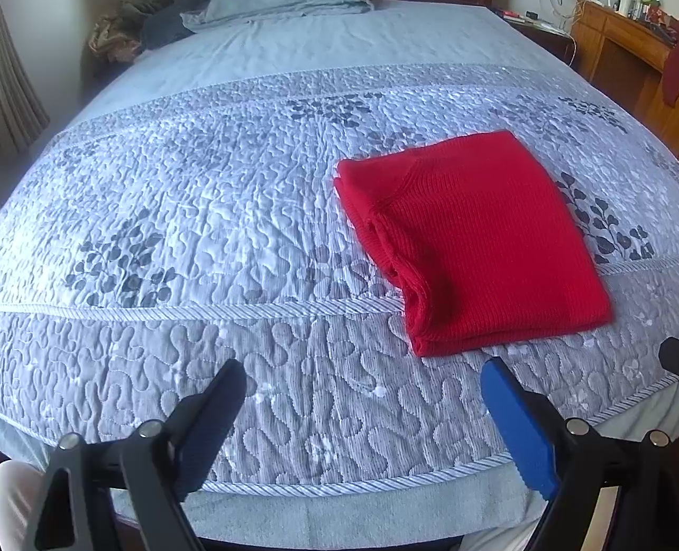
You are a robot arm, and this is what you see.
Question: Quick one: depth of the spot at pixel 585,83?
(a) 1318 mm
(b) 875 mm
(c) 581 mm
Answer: (c)

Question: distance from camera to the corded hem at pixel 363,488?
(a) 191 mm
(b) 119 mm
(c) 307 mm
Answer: (a)

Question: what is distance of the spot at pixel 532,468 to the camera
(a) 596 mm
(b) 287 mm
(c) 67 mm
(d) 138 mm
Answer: (c)

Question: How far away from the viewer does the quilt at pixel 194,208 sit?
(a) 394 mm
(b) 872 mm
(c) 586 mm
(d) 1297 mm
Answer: (a)

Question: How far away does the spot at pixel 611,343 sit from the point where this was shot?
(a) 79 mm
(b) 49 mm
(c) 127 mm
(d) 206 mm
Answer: (d)

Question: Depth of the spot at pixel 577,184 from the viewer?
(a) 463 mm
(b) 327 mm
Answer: (b)

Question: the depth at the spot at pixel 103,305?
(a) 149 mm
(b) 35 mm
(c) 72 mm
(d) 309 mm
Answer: (d)

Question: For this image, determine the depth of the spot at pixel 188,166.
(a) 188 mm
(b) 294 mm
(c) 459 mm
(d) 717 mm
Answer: (c)

